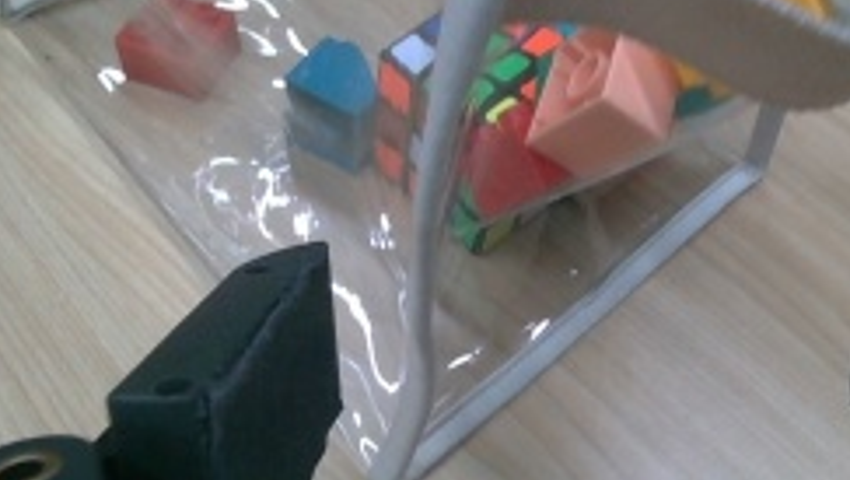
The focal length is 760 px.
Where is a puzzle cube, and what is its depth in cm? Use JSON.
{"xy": [330, 85], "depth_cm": 26.1}
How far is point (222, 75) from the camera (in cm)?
29.7
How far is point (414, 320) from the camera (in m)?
0.15
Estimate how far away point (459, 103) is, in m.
0.10
